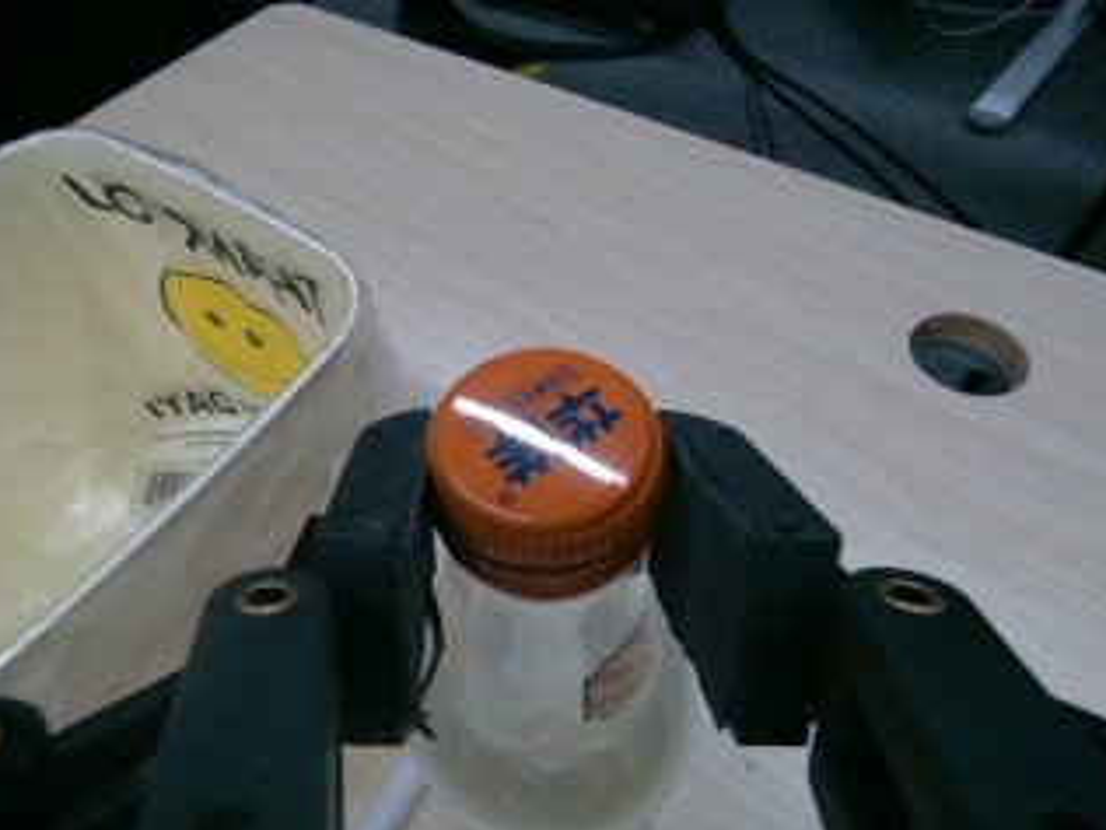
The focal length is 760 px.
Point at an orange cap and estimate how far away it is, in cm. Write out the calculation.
Position in the image: (579, 457)
Edges: (432, 472), (663, 472)
Apparent span = 663 - 432 = 231 px
Physical span ≈ 2.6 cm
Distance from the camera = focal length × physical span / apparent span = 760 × 2.6 / 231 = 8.6 cm
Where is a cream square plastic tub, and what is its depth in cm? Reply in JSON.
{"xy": [68, 376], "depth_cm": 29.8}
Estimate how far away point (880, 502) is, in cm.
30.2
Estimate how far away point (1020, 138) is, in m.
1.34
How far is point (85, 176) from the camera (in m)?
0.26
